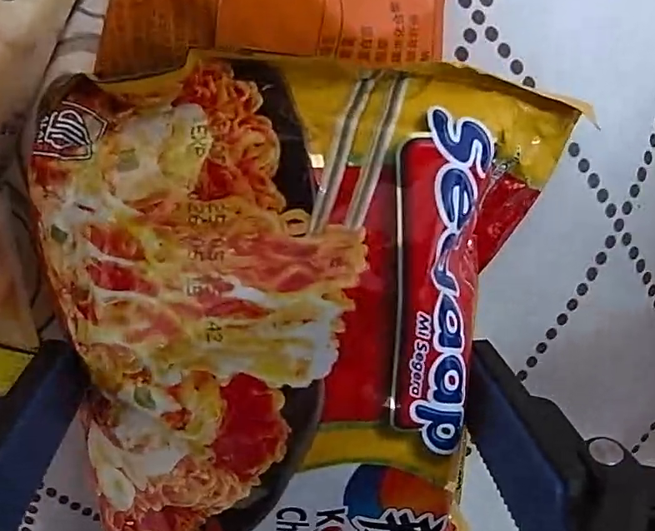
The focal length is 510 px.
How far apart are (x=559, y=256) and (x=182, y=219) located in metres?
0.122

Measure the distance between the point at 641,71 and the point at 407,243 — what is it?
12.1 cm

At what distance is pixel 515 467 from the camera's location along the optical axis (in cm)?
8.5

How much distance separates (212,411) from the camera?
3.67 inches

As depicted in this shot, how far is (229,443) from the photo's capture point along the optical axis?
9.4cm

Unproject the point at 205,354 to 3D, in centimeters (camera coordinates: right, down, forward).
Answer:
(-2.2, 1.7, 9.1)

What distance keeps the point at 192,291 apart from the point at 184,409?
0.079ft

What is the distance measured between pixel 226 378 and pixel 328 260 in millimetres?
29

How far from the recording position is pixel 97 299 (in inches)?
3.42

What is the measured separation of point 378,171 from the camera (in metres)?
0.090

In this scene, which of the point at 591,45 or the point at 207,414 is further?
the point at 591,45

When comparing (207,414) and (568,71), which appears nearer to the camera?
(207,414)

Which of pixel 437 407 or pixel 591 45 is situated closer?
pixel 437 407

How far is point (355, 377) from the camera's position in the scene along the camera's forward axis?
3.71 inches

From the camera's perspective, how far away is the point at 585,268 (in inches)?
6.25

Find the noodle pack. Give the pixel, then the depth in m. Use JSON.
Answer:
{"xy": [258, 303], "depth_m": 0.089}

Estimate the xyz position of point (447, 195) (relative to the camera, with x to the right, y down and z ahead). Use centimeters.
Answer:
(2.3, -1.3, 9.4)

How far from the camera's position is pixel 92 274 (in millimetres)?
86
